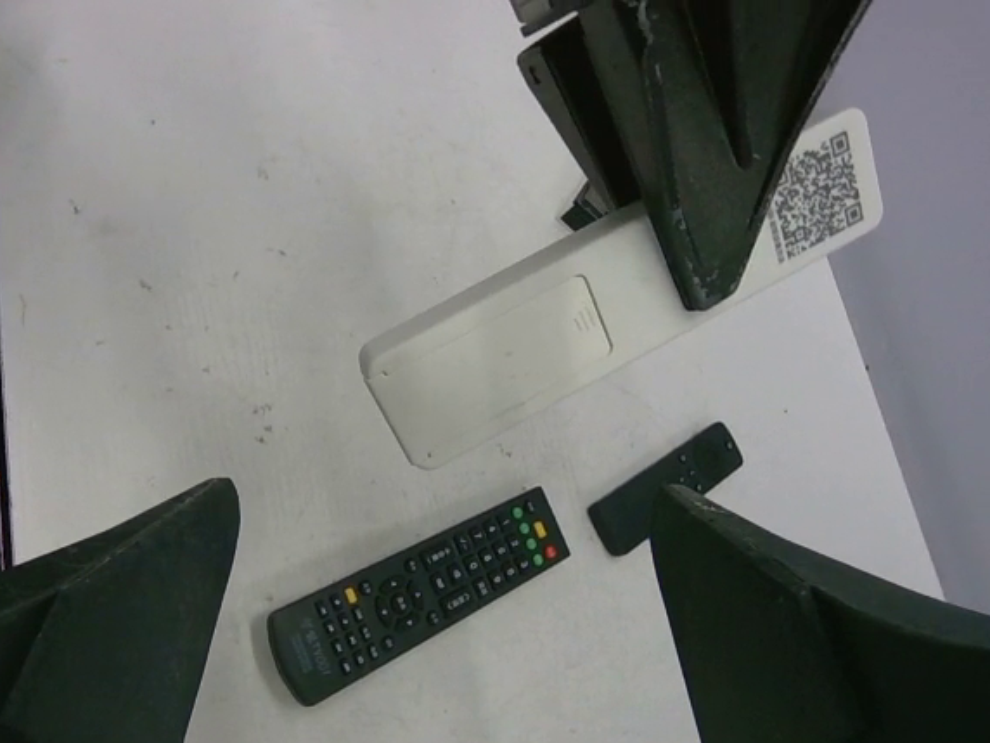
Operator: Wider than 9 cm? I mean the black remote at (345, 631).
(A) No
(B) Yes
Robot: (A) No
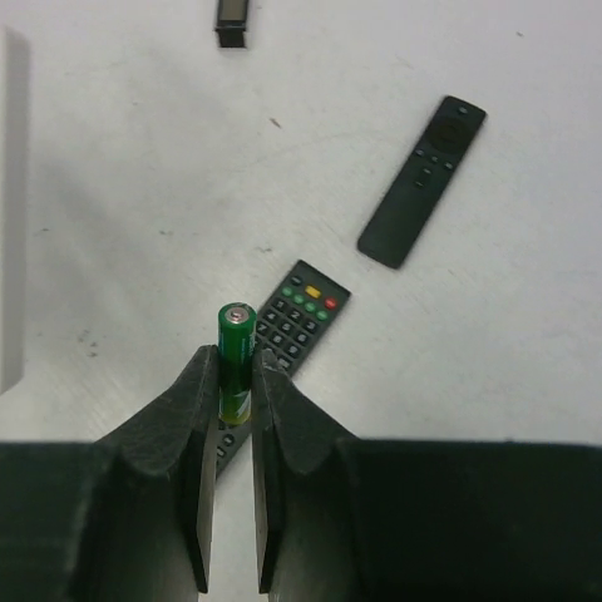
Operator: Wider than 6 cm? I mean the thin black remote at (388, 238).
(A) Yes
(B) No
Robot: (B) No
